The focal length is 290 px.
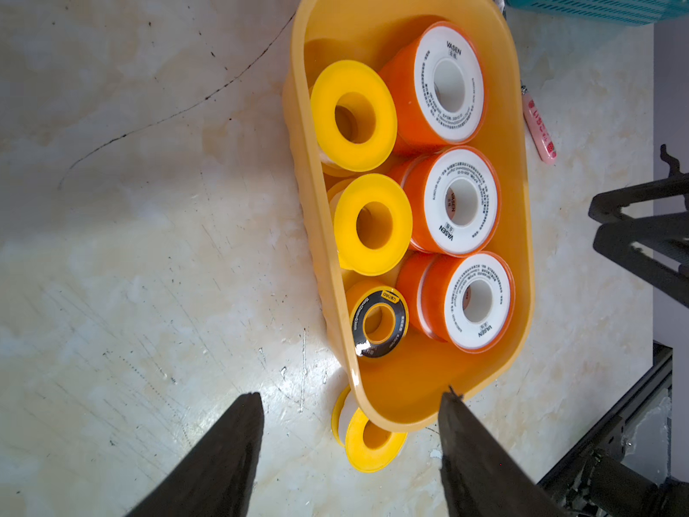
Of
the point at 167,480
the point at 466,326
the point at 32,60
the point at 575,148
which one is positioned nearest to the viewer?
the point at 167,480

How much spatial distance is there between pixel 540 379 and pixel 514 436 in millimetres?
70

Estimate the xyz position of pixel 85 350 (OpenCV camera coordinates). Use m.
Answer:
(-0.137, 0.045, 0.152)

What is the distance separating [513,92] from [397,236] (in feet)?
0.432

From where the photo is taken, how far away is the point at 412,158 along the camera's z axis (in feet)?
0.671

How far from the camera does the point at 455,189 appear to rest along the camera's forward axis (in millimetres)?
206

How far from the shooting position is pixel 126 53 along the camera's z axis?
0.147m

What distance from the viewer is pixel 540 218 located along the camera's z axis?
0.320 metres

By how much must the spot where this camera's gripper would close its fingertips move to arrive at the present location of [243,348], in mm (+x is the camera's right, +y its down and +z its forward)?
(-66, 7, 93)

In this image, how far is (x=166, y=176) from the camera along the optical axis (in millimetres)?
160

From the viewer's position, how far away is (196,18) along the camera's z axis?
0.521 ft

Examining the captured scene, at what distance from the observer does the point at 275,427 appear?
206mm

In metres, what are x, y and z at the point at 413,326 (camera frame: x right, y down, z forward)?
(0.058, 0.054, 0.248)

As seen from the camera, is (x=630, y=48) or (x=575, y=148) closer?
(x=575, y=148)

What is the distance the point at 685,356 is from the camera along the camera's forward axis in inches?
20.81

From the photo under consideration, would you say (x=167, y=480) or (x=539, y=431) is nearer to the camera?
(x=167, y=480)

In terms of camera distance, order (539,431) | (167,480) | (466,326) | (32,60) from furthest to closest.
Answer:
(539,431), (466,326), (32,60), (167,480)

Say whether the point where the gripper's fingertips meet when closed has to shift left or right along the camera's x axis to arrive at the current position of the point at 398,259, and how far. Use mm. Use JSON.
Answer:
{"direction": "right", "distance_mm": 34}

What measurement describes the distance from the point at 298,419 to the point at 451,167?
0.648 ft

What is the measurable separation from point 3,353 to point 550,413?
50.2cm

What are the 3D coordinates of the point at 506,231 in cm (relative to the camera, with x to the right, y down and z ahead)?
(12.6, -2.0, 22.6)

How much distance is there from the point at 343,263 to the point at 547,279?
294mm

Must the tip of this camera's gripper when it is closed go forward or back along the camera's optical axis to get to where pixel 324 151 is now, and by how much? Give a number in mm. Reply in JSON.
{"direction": "forward", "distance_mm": 56}

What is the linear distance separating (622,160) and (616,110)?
0.065m

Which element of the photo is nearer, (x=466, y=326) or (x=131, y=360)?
(x=131, y=360)

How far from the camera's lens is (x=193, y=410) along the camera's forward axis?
180 mm

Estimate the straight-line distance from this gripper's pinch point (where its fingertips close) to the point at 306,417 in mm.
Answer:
138
